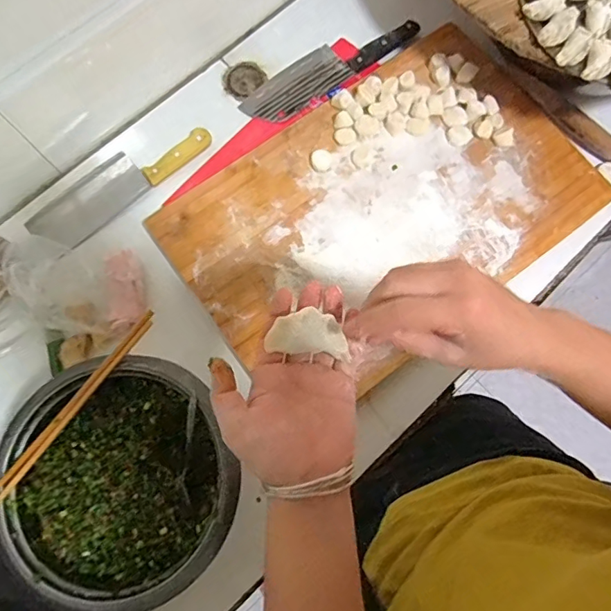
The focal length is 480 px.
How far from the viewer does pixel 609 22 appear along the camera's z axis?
560 millimetres

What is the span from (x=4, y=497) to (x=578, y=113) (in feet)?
2.906

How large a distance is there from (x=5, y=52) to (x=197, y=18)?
26.4 cm

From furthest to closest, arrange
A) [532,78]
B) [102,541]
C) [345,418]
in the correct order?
[532,78] > [102,541] > [345,418]

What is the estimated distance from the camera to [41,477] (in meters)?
0.552

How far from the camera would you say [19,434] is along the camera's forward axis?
53.2cm

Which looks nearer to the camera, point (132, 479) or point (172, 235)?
point (132, 479)

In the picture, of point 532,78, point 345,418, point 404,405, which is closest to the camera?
point 345,418

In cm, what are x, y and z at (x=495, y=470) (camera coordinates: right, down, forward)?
(17.7, 15.4, 45.0)

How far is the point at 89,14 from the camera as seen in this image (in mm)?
659

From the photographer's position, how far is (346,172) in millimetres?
693

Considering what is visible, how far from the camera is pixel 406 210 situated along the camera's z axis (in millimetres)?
682

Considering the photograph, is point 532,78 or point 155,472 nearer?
point 155,472

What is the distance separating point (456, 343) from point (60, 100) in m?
0.661

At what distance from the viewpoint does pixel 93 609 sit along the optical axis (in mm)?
482

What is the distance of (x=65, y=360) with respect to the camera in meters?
0.644

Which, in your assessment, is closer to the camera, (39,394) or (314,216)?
(39,394)

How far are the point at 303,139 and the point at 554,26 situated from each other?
1.111ft

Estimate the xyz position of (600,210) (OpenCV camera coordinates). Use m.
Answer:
(0.417, -0.134, 0.673)

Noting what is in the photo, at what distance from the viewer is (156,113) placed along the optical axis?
0.749 metres

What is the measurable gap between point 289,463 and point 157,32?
67.2 centimetres

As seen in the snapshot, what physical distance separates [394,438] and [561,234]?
36.8cm

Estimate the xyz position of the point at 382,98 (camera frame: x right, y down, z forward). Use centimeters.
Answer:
(11.3, -30.5, 70.5)
